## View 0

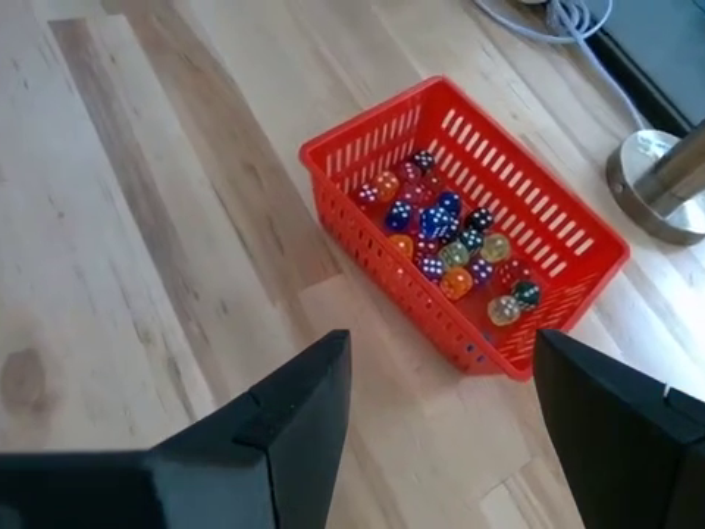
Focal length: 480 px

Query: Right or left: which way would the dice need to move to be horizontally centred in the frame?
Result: left
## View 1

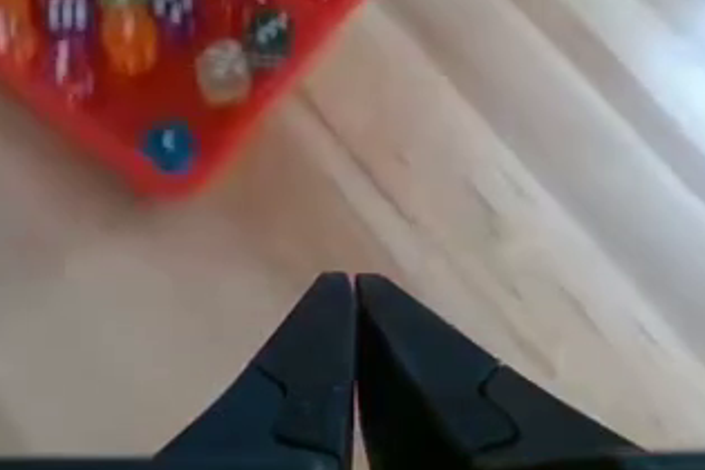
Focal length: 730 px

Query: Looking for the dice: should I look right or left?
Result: left
